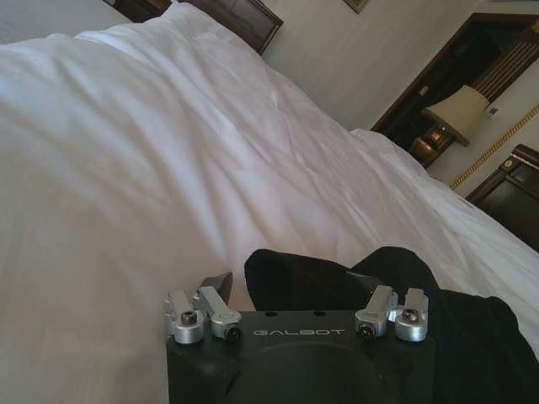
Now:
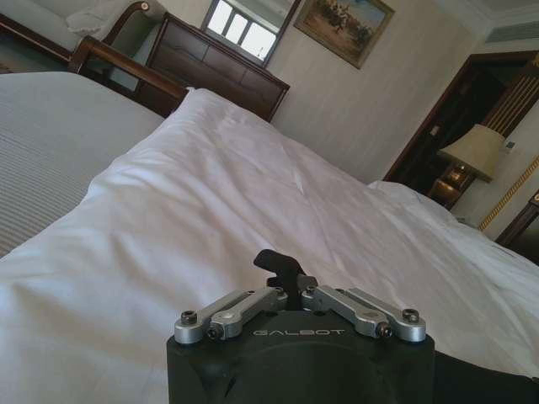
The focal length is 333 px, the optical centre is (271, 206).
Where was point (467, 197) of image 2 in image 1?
[444, 158]
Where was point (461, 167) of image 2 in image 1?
[443, 129]
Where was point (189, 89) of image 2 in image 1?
[172, 2]
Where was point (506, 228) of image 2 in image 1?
[475, 189]
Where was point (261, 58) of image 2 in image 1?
out of view
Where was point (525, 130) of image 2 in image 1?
[510, 97]
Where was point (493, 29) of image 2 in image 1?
out of view
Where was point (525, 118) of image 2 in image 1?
[512, 85]
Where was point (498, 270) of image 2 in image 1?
[456, 218]
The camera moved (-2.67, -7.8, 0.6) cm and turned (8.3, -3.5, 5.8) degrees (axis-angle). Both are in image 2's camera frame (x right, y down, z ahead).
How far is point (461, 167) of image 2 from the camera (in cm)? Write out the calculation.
Same point in image 1: (443, 129)
Lens distortion: small
Without the rotation = (443, 129) rotated by (-8.3, 3.5, -5.8) degrees = (458, 159)
Parallax in y = 159 − 167 = -8 px, too small to triangulate
Depth by eye ≈ 255.2 cm
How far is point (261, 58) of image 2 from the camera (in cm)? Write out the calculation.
Same point in image 1: out of view, so can't triangulate
Depth by eye ≈ 327.3 cm
